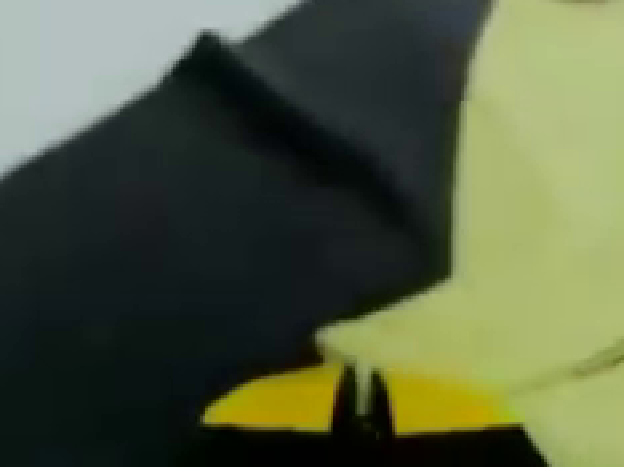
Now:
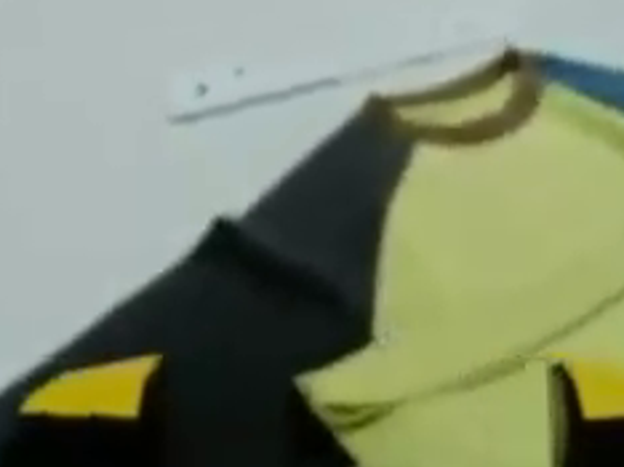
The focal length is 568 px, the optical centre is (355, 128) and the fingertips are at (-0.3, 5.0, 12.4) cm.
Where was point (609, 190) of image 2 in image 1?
out of view
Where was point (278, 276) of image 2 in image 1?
[293, 134]
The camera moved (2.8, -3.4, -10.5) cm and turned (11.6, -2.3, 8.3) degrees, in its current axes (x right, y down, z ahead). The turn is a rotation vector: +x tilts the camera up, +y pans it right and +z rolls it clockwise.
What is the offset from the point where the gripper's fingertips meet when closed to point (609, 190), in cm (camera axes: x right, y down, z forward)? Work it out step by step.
Match in image 1: out of view, so can't triangulate
Depth: about 30.8 cm
Right of the camera: about 14.9 cm
Down from the camera: about 3.7 cm
Offset = (right, down, depth) - fingertips = (14.9, 3.7, 30.8) - (-0.3, 5.0, 12.4) = (15.2, -1.3, 18.4) cm
Would closing now pinch that exact spot? no
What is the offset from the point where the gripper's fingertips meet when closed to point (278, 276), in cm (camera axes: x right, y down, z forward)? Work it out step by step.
Match in image 1: (293, 134)
Lens distortion: small
Corrected for the turn = (293, 134) rotated by (-11.6, 2.3, -8.3) degrees = (325, 258)
Parallax in x = 325 - 278 = 47 px
Pixels from centre = 325 - 355 = -30 px
Depth = (focal length * move right - pixels from centre * move ahead) / parallax = (568 * 2.8 - (-30) * (-10.5)) / 47 = (1590.4 - 315) / 47 = 1275.4 / 47 = 27.1 cm
Right of the camera: about -3.8 cm
Down from the camera: about 7.3 cm
Offset = (right, down, depth) - fingertips = (-3.8, 7.3, 27.1) - (-0.3, 5.0, 12.4) = (-3.5, 2.3, 14.7) cm
Would closing now pinch that exact spot? no
